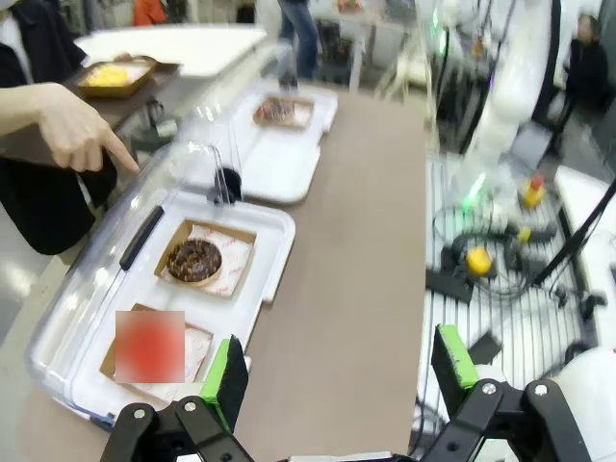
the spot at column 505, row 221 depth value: 889 mm
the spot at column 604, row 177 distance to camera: 2319 mm
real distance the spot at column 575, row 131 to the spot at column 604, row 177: 777 mm
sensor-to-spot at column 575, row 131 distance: 2818 mm
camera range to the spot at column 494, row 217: 895 mm
